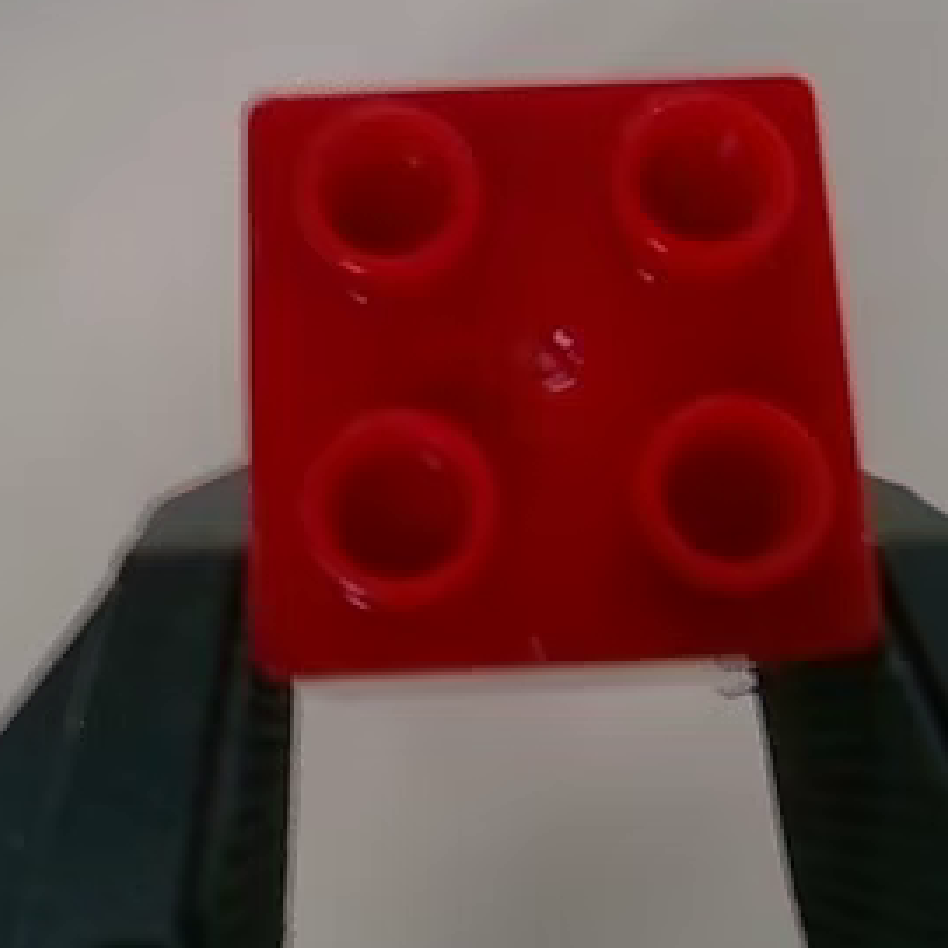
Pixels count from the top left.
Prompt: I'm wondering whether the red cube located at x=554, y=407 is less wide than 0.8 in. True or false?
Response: False

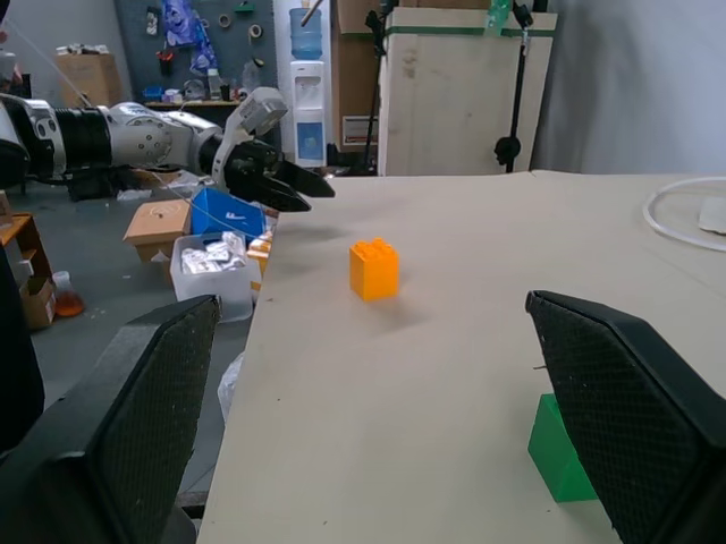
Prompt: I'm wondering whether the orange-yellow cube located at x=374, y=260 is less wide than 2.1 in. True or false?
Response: True

